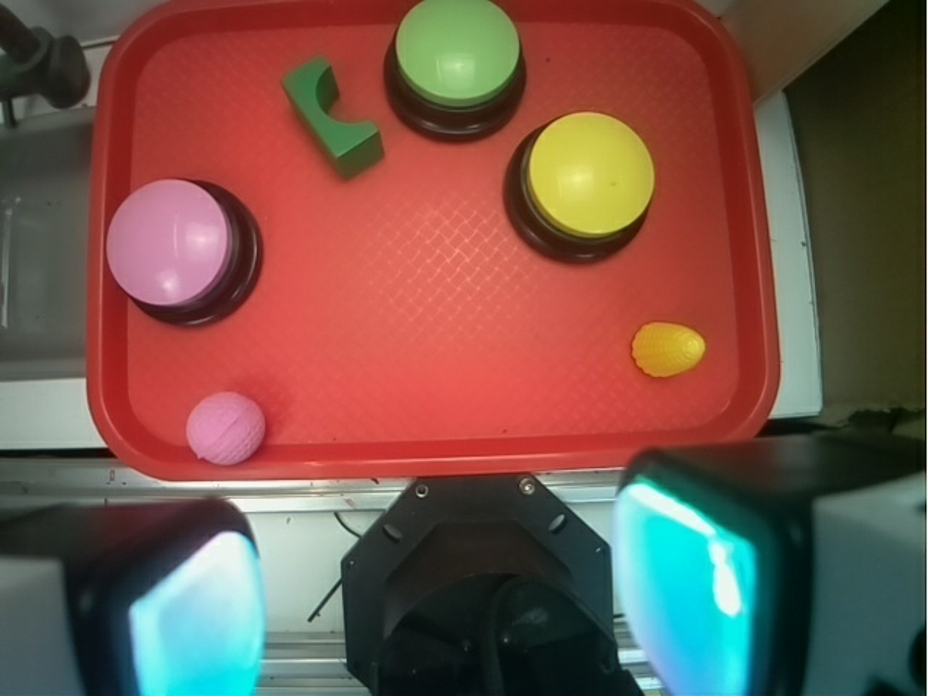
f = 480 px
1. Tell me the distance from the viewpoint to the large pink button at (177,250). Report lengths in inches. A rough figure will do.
10 in
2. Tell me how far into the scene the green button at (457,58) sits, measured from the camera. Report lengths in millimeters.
290 mm
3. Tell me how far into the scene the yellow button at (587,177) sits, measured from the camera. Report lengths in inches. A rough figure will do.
11 in
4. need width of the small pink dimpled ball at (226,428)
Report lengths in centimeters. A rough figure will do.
4 cm
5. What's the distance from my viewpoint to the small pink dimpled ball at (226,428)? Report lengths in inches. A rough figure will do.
10 in
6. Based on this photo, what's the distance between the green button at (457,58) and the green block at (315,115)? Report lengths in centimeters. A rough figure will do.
9 cm
